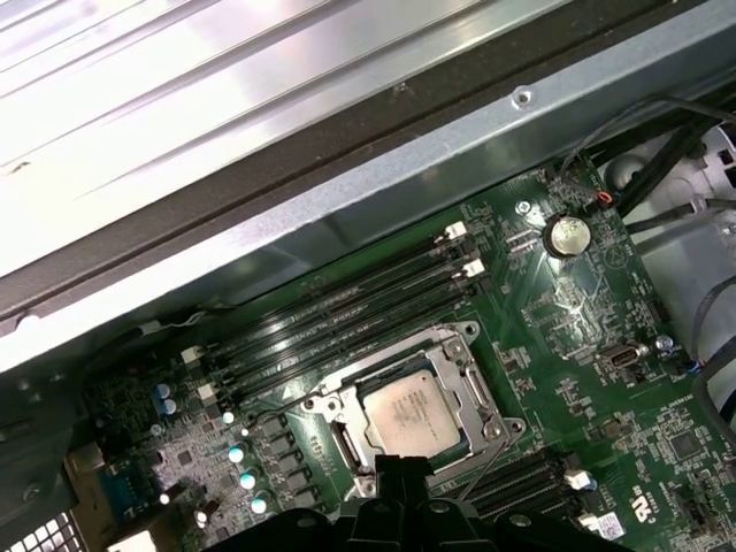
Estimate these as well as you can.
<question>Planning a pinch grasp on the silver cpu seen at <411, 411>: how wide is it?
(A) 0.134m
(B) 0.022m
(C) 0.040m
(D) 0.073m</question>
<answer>C</answer>
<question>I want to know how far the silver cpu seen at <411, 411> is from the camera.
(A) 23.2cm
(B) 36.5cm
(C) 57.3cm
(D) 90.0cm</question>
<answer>A</answer>
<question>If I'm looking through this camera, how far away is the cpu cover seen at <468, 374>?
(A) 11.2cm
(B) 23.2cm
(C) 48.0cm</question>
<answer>B</answer>
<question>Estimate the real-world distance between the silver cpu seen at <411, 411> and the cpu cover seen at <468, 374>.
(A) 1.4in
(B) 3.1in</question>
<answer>A</answer>
